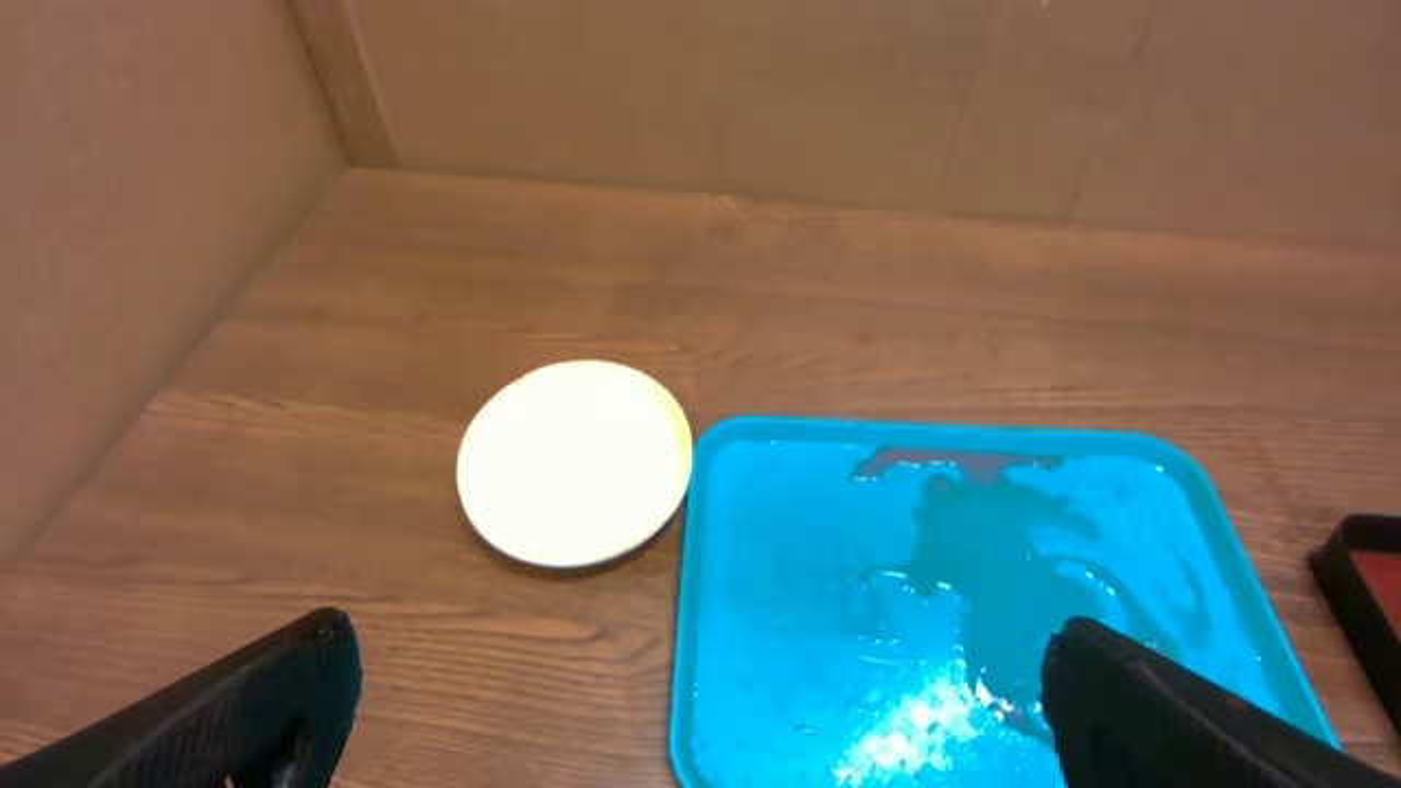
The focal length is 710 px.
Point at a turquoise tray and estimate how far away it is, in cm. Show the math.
Position in the image: (902, 546)
Opposite edges: (678, 603), (1265, 599)
Apparent size = √((1265 - 678)² + (603 - 599)²) = 587 px
Actual size ≈ 41.4 cm
Depth = focal length × actual size / apparent size = 710 × 41.4 / 587 = 50.1 cm
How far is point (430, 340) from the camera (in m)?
0.693
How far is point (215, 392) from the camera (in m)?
0.650
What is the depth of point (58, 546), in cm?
54.7
